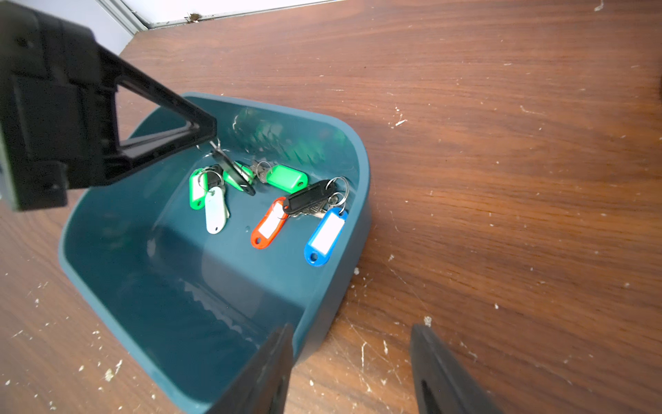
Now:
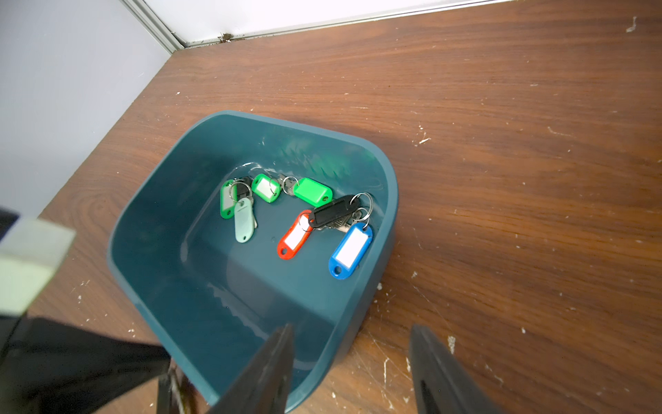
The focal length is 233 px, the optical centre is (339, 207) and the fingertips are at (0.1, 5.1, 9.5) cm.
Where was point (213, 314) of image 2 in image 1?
[185, 309]
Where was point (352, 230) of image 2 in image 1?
[328, 215]
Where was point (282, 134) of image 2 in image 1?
[253, 118]
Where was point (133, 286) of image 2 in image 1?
[89, 284]
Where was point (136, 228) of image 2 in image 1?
[96, 223]
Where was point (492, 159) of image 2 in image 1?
[467, 140]
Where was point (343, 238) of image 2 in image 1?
[319, 224]
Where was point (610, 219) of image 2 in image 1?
[577, 194]
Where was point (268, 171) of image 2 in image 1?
[240, 158]
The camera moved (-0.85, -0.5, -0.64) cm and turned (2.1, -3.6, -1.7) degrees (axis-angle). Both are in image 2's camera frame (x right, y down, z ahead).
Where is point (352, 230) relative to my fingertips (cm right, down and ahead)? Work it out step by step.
Match in image 1: (328, 215)
Lens distortion: small
Without the rotation = (328, 215) rotated by (-2.1, 3.6, 1.7) degrees = (342, 223)
Parallax in x = 342 - 352 = -10 px
Pixels from centre = 342 - 339 = 3 px
Depth = (focal length * move right - pixels from centre * move ahead) / parallax = (233 * (-0.85) - 3 * (-0.64)) / (-10) = (-198.05 - (-1.92)) / (-10) = -196.13 / (-10) = 19.6 cm
Right of the camera = (x - centre x) * depth / focal length = (352 - 339) * 19.6 / 233 = 1.1 cm
Down from the camera = (y - centre y) * depth / focal length = (230 - 207) * 19.6 / 233 = 1.9 cm
Offset = (right, down, depth) - fingertips = (1.1, 1.9, 19.6) - (0.1, 5.1, 9.5) = (1.0, -3.2, 10.1) cm
Would closing now pinch that exact spot? no
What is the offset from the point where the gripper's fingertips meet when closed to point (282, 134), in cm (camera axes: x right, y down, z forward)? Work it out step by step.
Match in image 1: (253, 118)
Lens distortion: small
Without the rotation = (253, 118) rotated by (-2.1, 3.6, 1.7) degrees = (273, 127)
Parallax in x = 273 - 282 = -9 px, too small to triangulate
Depth by eye ≈ 20.4 cm
Right of the camera ≈ -5.0 cm
Down from the camera ≈ -6.0 cm
Offset = (right, down, depth) - fingertips = (-5.0, -6.0, 20.4) - (0.1, 5.1, 9.5) = (-5.1, -11.1, 10.9) cm
Would closing now pinch that exact spot? no
